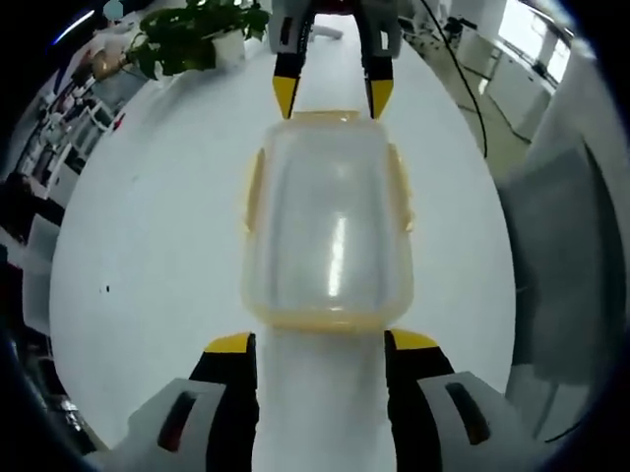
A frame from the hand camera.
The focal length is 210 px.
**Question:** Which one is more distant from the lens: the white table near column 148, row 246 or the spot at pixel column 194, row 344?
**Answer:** white table near column 148, row 246

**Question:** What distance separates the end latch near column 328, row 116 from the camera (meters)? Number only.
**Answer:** 0.273

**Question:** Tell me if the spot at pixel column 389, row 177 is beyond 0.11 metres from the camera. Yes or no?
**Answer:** yes

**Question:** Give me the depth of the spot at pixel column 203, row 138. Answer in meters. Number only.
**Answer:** 0.280

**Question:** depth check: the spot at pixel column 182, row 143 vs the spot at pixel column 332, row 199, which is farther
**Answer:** spot at pixel column 182, row 143

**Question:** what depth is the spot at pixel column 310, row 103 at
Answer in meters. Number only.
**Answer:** 0.288

